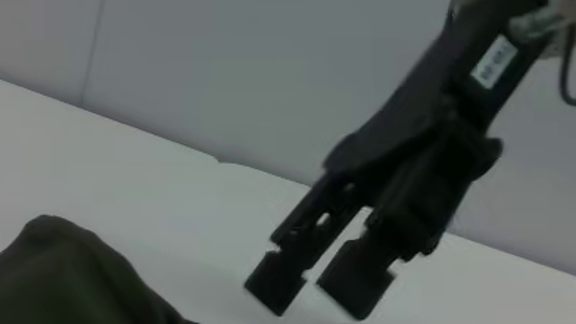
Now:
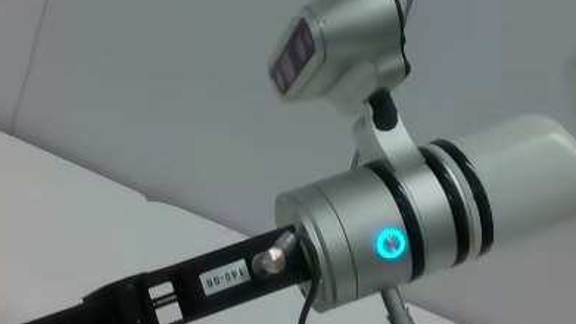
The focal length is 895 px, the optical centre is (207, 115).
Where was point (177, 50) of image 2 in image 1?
[238, 14]
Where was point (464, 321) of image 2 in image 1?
[541, 262]
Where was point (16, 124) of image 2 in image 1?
[87, 97]
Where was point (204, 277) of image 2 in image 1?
moved
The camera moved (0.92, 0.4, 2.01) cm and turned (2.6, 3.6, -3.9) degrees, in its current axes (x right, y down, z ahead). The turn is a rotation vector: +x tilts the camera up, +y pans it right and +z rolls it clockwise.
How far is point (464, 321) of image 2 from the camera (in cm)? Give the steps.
In image 1: (541, 262)
Lens distortion: small
Without the rotation = (541, 262) rotated by (-2.6, -3.6, 3.9) degrees = (469, 321)
Disparity in x = 469 - 464 = 5 px, too small to triangulate
Depth ≈ 79.2 cm
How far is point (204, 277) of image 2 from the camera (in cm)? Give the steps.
In image 1: it moved, so can't triangulate
Depth ≈ 38.6 cm
